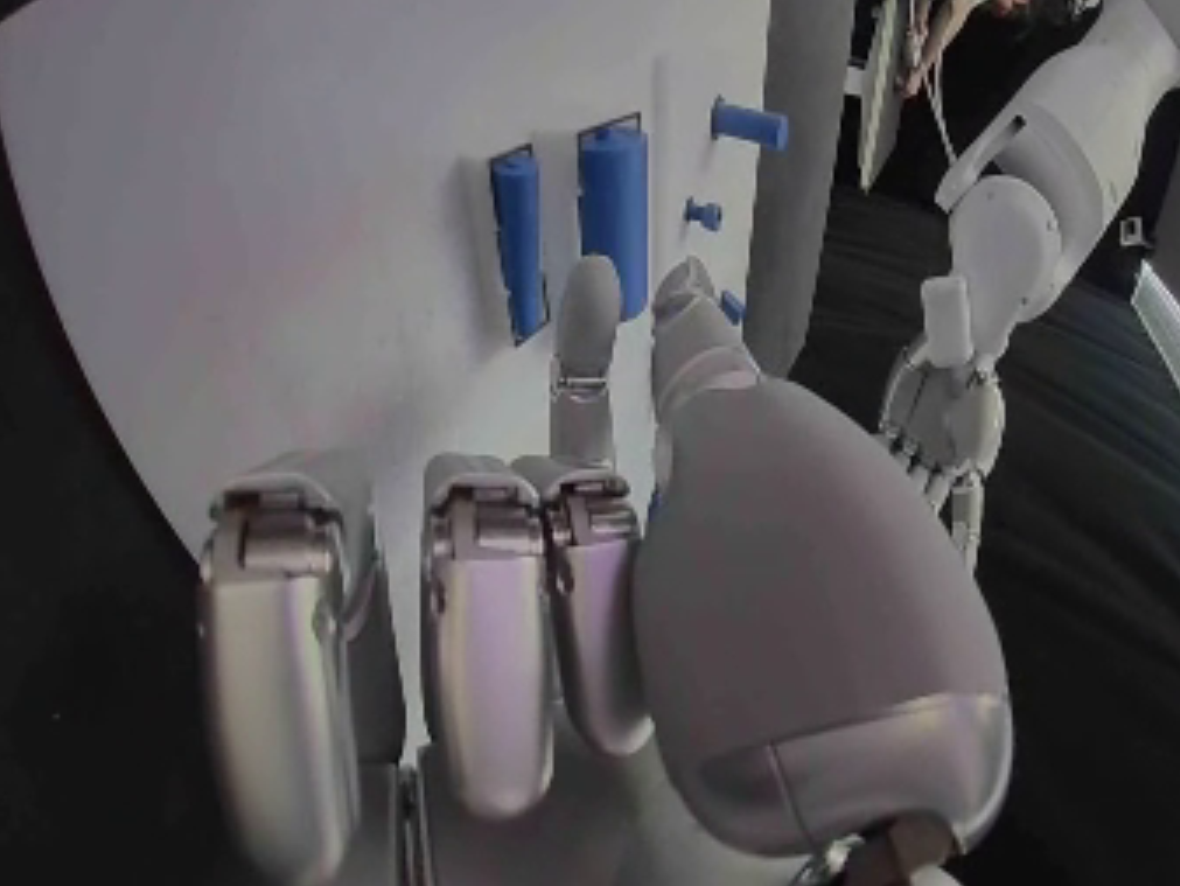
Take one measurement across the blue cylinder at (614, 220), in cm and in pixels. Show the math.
True span ≈ 2.5 cm
Edges: (579, 220), (646, 220)
Apparent span = 646 - 579 = 67 px
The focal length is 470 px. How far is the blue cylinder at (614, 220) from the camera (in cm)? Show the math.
Depth = focal length × true span / apparent span = 470 × 2.5 / 67 = 17.5 cm
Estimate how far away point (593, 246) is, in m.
0.173
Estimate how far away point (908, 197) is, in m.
2.442
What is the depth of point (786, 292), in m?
0.589
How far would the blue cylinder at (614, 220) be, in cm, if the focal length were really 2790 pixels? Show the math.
Depth = focal length × true span / apparent span = 2790 × 2.5 / 67 = 104.1 cm
